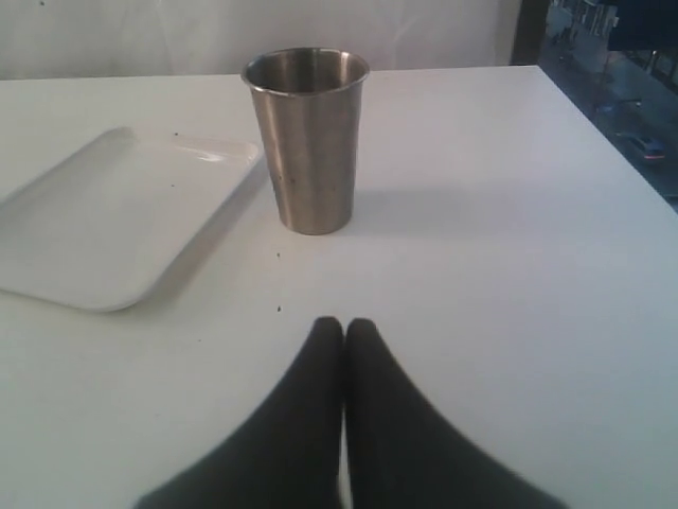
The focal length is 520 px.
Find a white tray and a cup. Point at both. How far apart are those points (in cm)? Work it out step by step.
White tray: pixel (92, 232), depth ≈ 42.3 cm
Cup: pixel (314, 140), depth ≈ 35.0 cm
Gap across the image ≈ 19.1 cm
Depth gap = 42.3 − 35.0 = 7.3 cm
Straight-line distance = √(gap across the image² + depth gap²) = √(19.1² + 7.3²) = 20.4 cm
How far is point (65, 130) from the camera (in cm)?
58.6
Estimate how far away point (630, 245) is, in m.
0.396
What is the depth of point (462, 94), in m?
0.649
